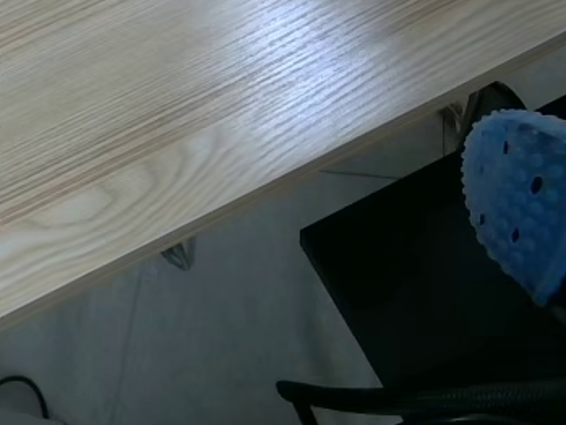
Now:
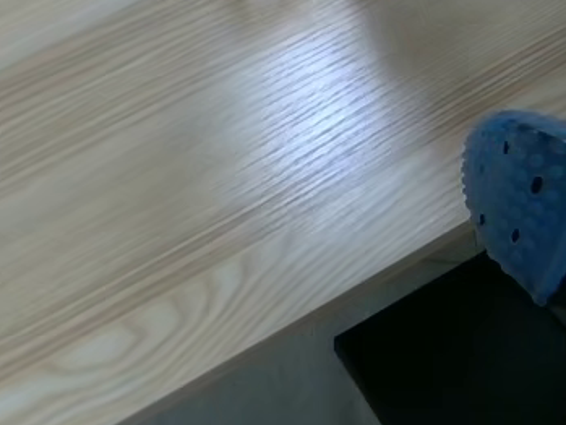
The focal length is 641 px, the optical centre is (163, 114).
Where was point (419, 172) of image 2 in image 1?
[389, 56]
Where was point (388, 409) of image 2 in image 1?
[345, 295]
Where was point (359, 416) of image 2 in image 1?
[321, 318]
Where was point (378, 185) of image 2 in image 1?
[348, 67]
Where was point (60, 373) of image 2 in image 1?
[39, 229]
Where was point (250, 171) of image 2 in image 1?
[226, 51]
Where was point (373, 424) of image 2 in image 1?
[334, 326]
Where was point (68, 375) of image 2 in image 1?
[46, 230]
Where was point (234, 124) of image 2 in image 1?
[214, 6]
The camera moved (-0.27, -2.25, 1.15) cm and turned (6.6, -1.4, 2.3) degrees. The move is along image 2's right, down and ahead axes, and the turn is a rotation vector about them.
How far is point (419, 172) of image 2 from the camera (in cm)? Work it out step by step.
In image 1: (389, 56)
Lens distortion: small
With the camera's turn undone = (389, 56) rotated by (-6.6, 1.4, -2.3) degrees = (405, 120)
Disparity in y = 120 - 172 = -52 px
Pixels from centre = 120 - 114 = 6 px
Depth = (focal length * move down - pixels from centre * move ahead) / disparity = (641 * (-2.25) - 6 * 1.15) / (-52) = (-1442.25 - 6.9) / (-52) = -1449.15 / (-52) = 27.9 cm
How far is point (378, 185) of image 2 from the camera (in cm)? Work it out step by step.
In image 1: (348, 67)
Lens distortion: small
With the camera's turn undone = (348, 67) rotated by (-6.6, 1.4, -2.3) degrees = (364, 133)
Disparity in y = 133 - 185 = -52 px
Pixels from centre = 133 - 114 = 19 px
Depth = (focal length * move down - pixels from centre * move ahead) / disparity = (641 * (-2.25) - 19 * 1.15) / (-52) = (-1442.25 - 21.85) / (-52) = -1464.1 / (-52) = 28.2 cm
